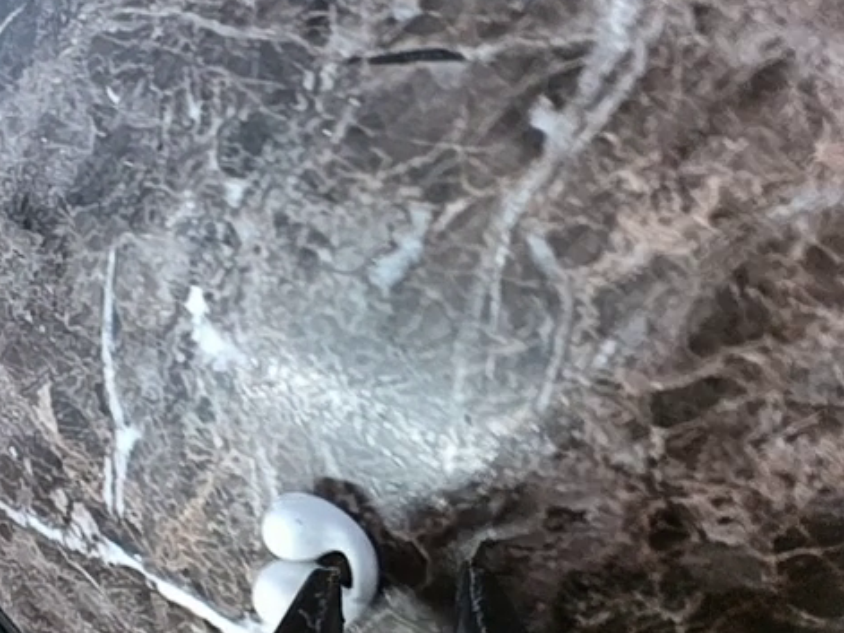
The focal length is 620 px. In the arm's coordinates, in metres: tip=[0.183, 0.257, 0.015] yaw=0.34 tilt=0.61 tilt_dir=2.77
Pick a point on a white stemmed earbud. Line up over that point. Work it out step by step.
White stemmed earbud: at (309, 528)
Going straight down, the gripper lands at: (419, 575)
Error right in the image ≈ -0.019 m
Error up in the image ≈ 0.008 m
Image right, in the arm's axes = (cos(yaw), sin(yaw)) = (cos(0.34), sin(0.34)) = (0.943, 0.333)
Image up, in the arm's axes = (-sin(yaw), cos(yaw)) = (-0.333, 0.943)
Move = error right × image right + error up × image up = -0.019 × (0.943, 0.333) + 0.008 × (-0.333, 0.943) = (-0.021, 0.001) m
Goal = tip + move = (0.183, 0.257) + (-0.021, 0.001) = (0.162, 0.258) m
Length of the move = √((-0.021)² + 0.001²) = 0.021 m
Lined up already (within 0.02 m)? 0.021 ≥ 0.02, so no
